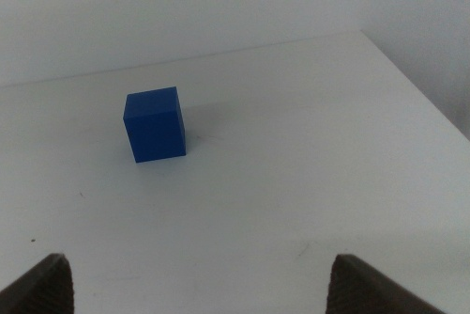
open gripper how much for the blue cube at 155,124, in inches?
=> 2.1
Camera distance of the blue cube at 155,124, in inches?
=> 15.7
